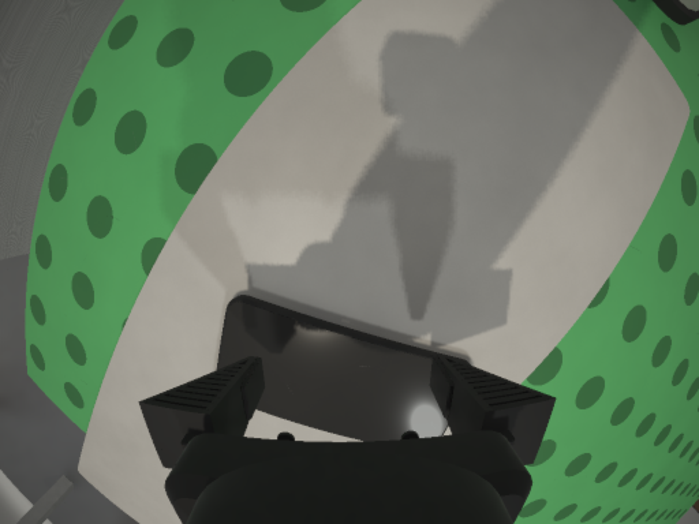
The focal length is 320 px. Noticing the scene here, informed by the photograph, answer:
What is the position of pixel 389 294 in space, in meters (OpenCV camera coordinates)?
(0.021, 0.016, 0.160)

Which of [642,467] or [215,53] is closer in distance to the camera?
[215,53]

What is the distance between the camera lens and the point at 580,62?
0.425 ft

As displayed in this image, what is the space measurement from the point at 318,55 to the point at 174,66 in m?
0.090

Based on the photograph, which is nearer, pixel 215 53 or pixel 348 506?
pixel 348 506

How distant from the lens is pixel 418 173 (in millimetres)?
149

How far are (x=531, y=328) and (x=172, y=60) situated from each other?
26.7 centimetres

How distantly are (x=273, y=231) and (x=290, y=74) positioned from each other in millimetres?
83

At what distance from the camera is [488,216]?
15.1cm

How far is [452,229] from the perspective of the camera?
6.02 inches

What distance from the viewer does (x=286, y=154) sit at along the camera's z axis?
150 millimetres

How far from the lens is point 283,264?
16.0 cm

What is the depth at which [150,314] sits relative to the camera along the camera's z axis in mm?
170

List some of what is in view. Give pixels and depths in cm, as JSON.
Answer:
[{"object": "phone", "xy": [333, 373], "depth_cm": 16.1}]

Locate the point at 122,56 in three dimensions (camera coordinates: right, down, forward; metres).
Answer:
(-0.153, -0.139, 0.142)

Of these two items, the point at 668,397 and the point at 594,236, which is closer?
the point at 594,236

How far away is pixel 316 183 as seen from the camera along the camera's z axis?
0.152m

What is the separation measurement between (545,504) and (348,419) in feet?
0.746
